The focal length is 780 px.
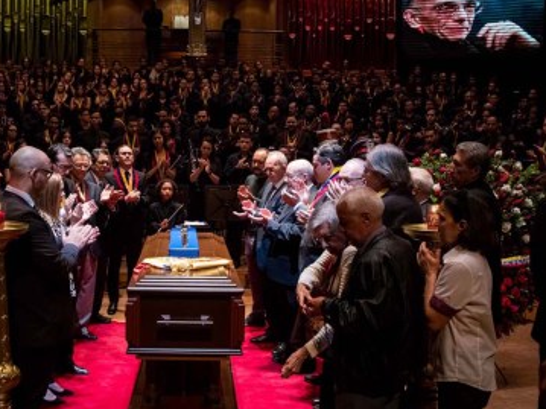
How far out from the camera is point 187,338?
427 centimetres

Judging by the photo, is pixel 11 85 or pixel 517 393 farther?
pixel 11 85

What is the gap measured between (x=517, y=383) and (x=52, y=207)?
11.6ft

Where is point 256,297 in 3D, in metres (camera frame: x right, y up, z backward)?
(-0.15, -0.81, -6.86)

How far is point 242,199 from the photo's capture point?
6.19 m

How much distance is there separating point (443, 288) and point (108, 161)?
14.2ft

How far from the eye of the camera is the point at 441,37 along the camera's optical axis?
16686 mm

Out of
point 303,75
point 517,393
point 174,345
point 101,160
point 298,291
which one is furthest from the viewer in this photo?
point 303,75

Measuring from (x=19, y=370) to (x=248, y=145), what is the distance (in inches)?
224

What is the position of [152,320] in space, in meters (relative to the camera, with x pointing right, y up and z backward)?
(-0.65, -0.63, -4.21)

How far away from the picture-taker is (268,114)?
37.2ft

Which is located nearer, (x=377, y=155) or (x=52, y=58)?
(x=377, y=155)

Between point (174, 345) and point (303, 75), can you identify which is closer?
point (174, 345)

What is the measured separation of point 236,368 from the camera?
18.9 feet

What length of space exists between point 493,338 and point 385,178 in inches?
39.2

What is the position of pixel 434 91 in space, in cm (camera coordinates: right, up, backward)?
(266, 187, -1317)

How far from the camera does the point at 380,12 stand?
1837cm

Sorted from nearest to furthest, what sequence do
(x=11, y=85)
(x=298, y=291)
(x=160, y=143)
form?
(x=298, y=291)
(x=160, y=143)
(x=11, y=85)

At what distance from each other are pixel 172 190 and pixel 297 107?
5.01 metres

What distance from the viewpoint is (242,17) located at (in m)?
19.2

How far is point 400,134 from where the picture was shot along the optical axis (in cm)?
1058

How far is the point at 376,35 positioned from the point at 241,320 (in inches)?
595

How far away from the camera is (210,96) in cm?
1235
